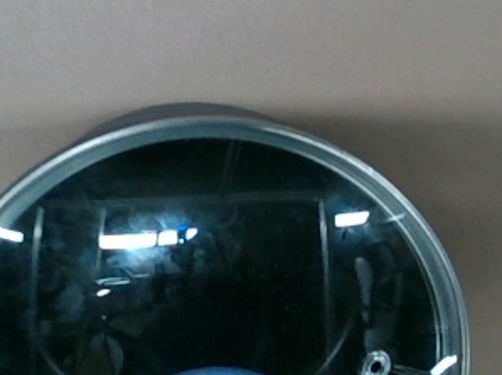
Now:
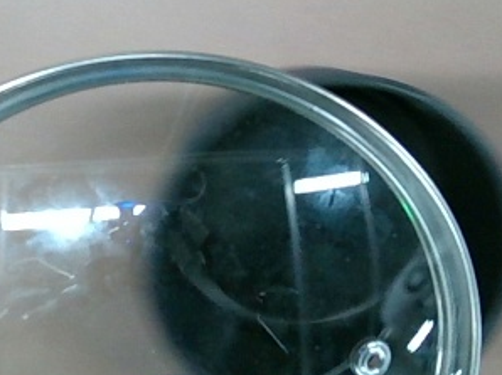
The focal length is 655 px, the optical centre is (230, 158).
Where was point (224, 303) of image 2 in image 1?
moved
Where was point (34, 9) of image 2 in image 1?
out of view
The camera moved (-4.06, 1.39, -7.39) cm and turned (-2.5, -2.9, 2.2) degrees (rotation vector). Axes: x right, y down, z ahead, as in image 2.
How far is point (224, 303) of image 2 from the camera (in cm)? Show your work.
Match in image 1: it moved, so can't triangulate
Depth by eye ~ 24.4 cm
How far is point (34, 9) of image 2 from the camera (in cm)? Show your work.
Match in image 1: out of view, so can't triangulate
Depth by eye ~ 33.5 cm
